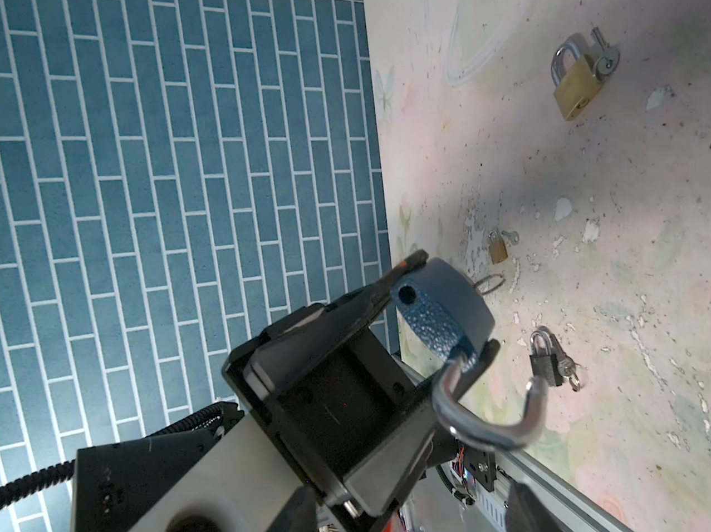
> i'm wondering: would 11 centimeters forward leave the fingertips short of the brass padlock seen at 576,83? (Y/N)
Y
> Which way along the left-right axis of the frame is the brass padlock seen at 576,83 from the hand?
right
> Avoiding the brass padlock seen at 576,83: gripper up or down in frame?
down
